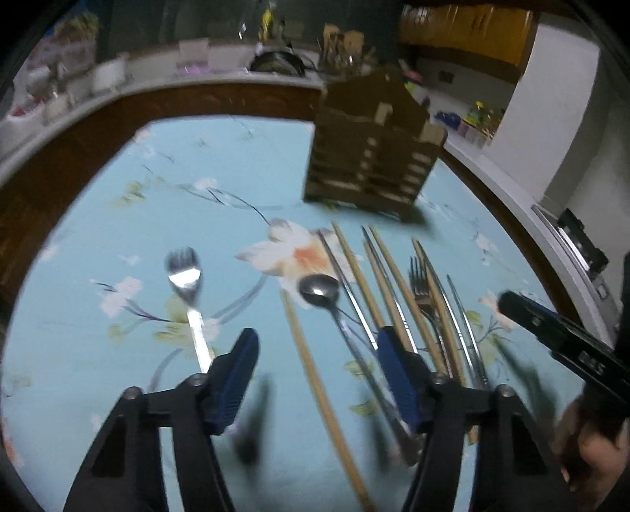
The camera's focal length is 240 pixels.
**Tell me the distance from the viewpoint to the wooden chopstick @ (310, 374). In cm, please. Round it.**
16 centimetres from the camera.

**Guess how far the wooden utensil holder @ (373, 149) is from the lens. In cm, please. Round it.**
It's 26 centimetres away.

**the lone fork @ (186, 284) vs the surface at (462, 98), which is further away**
The more distant is the surface at (462, 98).

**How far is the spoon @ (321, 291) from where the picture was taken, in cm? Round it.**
Around 20 centimetres.

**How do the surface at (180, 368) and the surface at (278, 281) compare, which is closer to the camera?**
Should be the surface at (180, 368).

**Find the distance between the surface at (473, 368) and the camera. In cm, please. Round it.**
That's 17 centimetres.

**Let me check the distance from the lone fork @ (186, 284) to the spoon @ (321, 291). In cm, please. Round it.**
Straight line: 11 centimetres.

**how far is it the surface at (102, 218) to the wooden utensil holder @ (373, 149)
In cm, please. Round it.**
approx 35 centimetres

